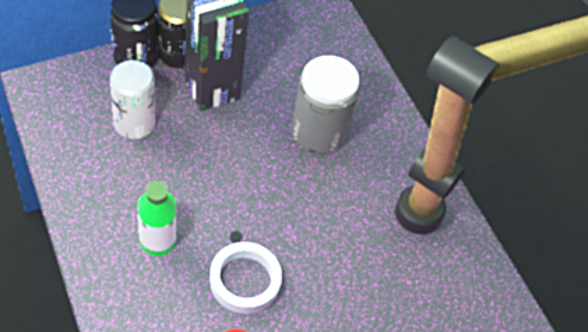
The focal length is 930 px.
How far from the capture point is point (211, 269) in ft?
4.323

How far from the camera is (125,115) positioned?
1395 mm

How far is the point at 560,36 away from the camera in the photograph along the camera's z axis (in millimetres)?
1094

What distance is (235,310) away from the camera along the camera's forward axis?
1.309m

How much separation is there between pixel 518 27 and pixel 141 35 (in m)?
1.485

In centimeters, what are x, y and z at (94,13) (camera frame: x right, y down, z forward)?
(-37.1, -28.5, 170.4)

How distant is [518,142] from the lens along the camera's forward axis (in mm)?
2428

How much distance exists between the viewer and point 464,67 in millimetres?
1023

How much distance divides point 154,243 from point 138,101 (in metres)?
0.216

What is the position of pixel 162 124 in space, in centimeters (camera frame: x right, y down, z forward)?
(-20.8, -6.5, 147.2)

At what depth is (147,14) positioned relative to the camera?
1.422 metres

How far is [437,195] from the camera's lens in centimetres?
132.6

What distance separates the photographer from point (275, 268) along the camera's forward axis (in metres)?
1.331

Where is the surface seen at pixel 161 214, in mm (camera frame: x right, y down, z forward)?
(-180, 66, 1259)
